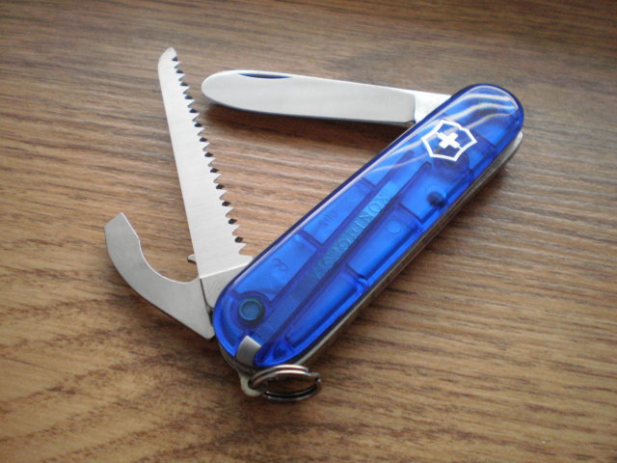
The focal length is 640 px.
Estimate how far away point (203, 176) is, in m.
0.123
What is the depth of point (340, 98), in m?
0.138
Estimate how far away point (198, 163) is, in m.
0.123
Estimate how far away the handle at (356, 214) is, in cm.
12.0
